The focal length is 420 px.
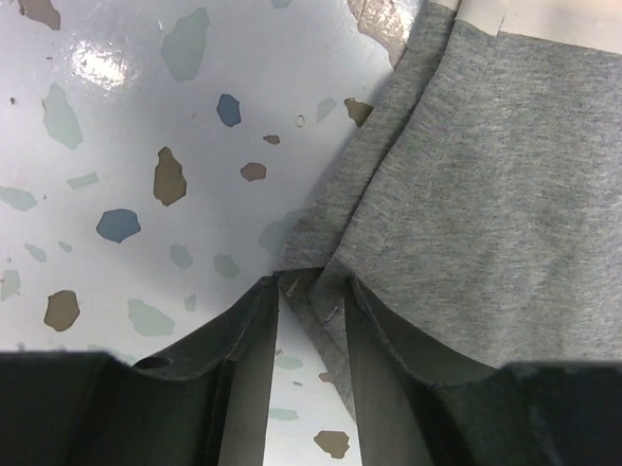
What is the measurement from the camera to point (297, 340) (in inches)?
6.67

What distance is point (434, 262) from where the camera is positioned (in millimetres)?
154

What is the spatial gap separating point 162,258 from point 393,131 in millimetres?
94

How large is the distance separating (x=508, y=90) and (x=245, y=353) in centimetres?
11.4

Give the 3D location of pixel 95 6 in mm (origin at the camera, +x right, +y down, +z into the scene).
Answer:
(-63, -66, 121)

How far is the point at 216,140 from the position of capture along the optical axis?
13.7 cm

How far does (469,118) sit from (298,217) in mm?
66

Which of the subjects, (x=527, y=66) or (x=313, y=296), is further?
(x=313, y=296)

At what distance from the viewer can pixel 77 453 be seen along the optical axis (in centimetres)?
3.2

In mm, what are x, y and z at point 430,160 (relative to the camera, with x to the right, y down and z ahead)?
(40, -24, 138)

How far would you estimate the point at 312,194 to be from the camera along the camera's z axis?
0.476 feet

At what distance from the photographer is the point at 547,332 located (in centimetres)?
16.5

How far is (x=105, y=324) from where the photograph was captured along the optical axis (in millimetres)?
165

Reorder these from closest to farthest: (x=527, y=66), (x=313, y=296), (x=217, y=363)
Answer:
1. (x=217, y=363)
2. (x=527, y=66)
3. (x=313, y=296)

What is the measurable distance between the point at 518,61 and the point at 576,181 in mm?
47

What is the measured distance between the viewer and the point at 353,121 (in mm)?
136

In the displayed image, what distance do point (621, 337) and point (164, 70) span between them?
19.6 centimetres

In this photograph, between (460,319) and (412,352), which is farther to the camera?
(460,319)

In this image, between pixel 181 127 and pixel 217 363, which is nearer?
pixel 217 363

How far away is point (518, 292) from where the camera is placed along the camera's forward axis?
6.25 inches

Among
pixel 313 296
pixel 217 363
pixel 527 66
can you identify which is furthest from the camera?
pixel 313 296

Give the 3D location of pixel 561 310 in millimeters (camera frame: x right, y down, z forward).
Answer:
(98, 31, 161)

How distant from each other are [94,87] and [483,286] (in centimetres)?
15.1
